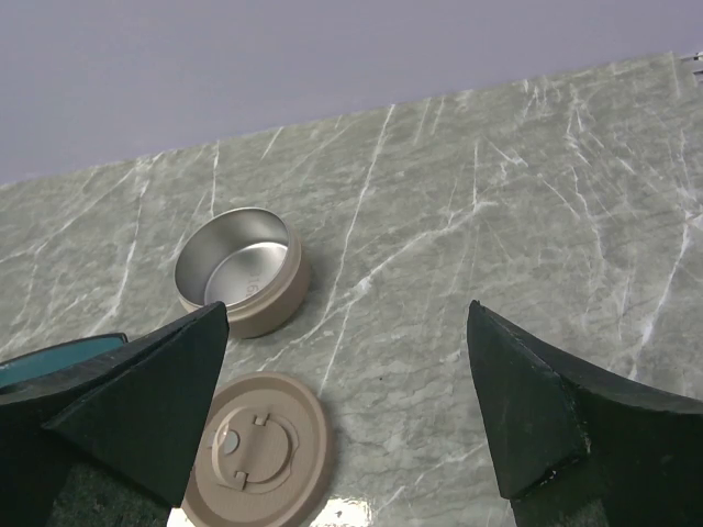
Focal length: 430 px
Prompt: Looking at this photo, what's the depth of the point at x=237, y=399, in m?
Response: 0.34

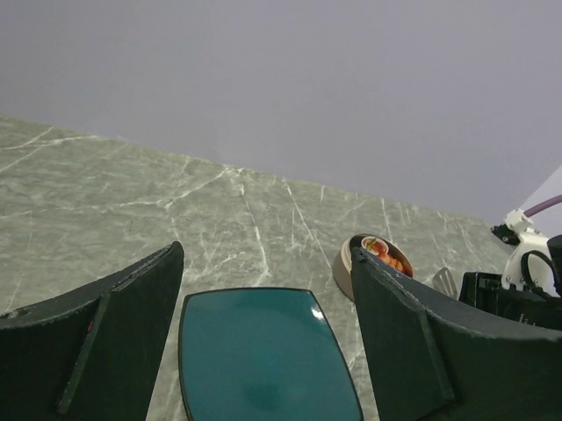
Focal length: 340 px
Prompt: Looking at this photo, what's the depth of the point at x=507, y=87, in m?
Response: 0.65

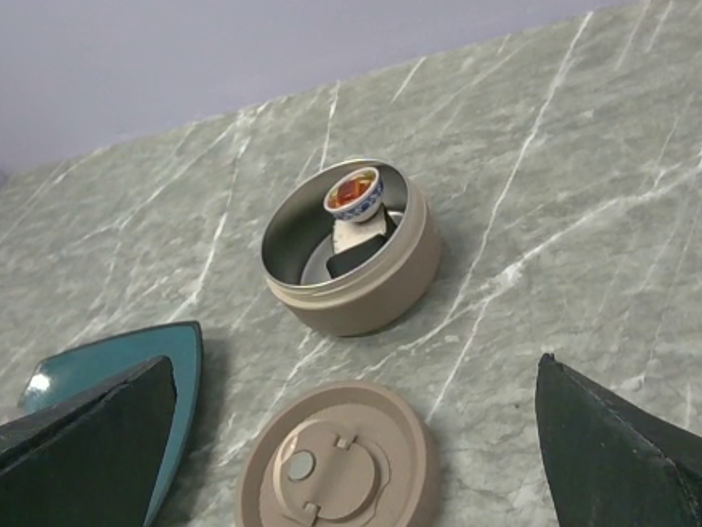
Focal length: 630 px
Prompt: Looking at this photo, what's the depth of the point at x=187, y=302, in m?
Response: 0.52

